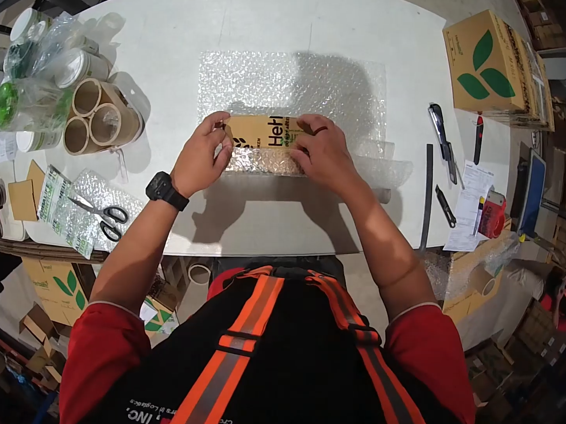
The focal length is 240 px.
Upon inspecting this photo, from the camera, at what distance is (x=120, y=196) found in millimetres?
493

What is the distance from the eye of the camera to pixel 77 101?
32.3 cm

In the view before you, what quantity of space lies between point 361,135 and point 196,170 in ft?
1.261

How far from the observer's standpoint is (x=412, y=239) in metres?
0.618

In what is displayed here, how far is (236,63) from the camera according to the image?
447mm

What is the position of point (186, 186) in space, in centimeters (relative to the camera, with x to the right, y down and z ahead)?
(-14.4, -3.9, 33.5)

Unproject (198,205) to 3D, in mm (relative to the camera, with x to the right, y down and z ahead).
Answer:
(-192, -14, 524)

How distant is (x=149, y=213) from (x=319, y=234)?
389 mm

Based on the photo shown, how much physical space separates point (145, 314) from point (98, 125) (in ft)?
2.077

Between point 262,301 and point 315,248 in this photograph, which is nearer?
point 262,301

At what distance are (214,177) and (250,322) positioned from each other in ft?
0.719

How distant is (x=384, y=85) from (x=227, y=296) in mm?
593

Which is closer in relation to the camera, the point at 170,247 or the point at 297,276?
the point at 297,276

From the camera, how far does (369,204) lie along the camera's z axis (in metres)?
0.342

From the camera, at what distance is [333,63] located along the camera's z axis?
0.474 metres

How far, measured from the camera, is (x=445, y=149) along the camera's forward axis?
54.9 centimetres

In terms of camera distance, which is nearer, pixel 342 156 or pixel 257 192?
pixel 342 156

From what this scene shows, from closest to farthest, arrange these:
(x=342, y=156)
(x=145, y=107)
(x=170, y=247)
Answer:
(x=342, y=156) → (x=145, y=107) → (x=170, y=247)

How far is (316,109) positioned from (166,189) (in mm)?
355

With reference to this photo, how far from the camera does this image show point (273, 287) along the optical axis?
33.3 cm

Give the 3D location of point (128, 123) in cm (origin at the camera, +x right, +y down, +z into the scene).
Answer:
(-31.0, -18.2, 38.9)

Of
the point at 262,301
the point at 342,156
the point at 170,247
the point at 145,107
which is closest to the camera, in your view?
the point at 262,301

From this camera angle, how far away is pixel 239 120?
0.386m
